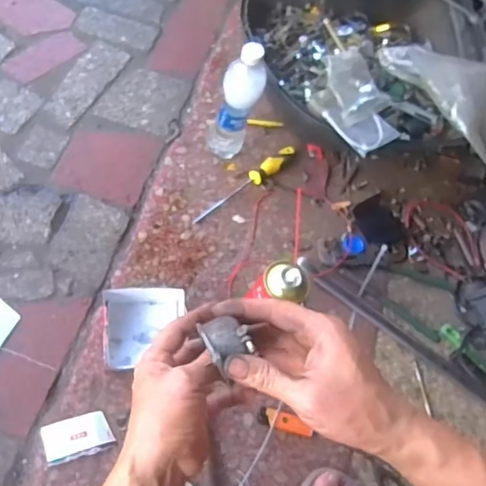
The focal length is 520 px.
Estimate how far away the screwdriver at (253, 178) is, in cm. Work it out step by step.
Edge pixels: (195, 224), (295, 148)
True size across the view ≈ 21.8 cm
Size in pixels = √((295 - 195)² + (224 - 148)²) = 126 px
Depth = focal length · true size / size in pixels = 520 · 21.8 / 126 = 90.0 cm
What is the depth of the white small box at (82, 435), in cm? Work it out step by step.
Edge pixels: (43, 447), (110, 427)
True size across the view ≈ 9.8 cm
Size in pixels = √((110 - 43)² + (447 - 427)²) = 70 px
Depth = focal length · true size / size in pixels = 520 · 9.8 / 70 = 72.8 cm
